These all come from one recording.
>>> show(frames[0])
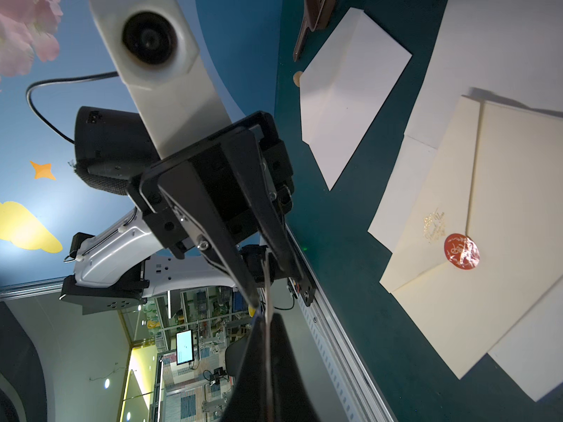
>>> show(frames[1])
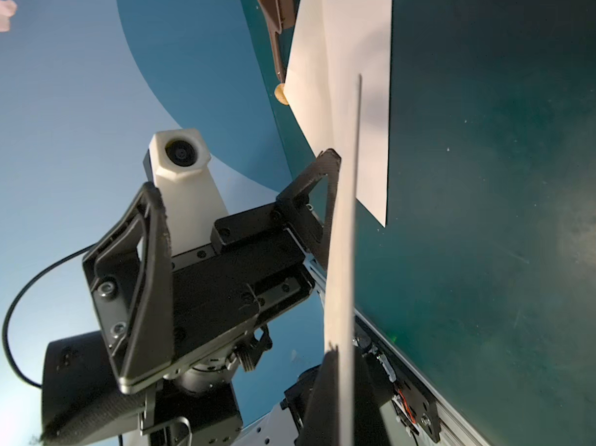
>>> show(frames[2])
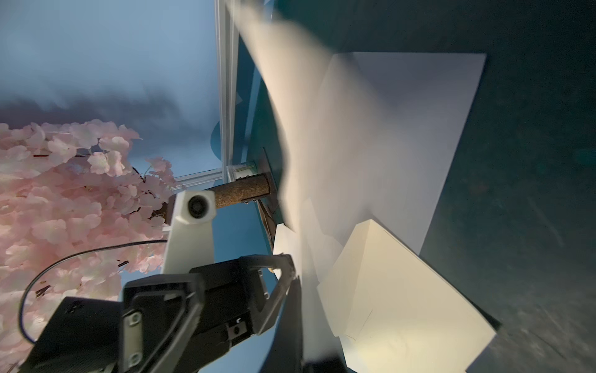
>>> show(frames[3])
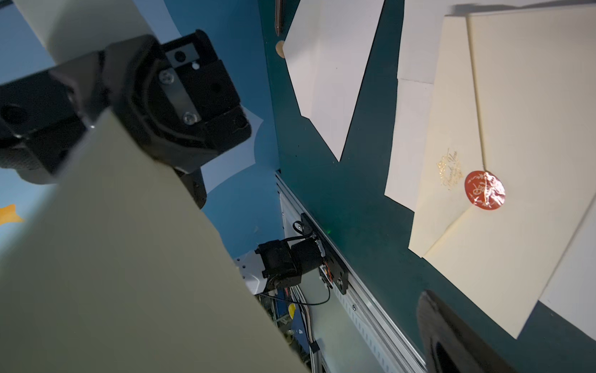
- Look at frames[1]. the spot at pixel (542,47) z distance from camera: 14.0 cm
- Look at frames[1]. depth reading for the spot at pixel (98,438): 23.1 cm
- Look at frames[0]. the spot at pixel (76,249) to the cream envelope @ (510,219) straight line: 49.2 cm
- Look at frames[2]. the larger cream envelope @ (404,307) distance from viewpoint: 20.7 cm
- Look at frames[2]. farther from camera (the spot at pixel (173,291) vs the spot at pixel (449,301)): The spot at pixel (449,301)
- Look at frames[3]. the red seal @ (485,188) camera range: 18.1 cm
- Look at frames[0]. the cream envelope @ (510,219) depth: 19.2 cm
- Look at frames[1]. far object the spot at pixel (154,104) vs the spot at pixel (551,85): The spot at pixel (154,104)
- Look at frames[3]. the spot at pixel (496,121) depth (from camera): 16.0 cm
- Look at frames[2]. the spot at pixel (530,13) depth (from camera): 9.7 cm
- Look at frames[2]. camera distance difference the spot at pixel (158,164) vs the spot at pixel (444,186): 29.7 cm
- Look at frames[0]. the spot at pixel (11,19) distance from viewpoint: 13.6 cm
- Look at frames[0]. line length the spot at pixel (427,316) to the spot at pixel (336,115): 27.8 cm
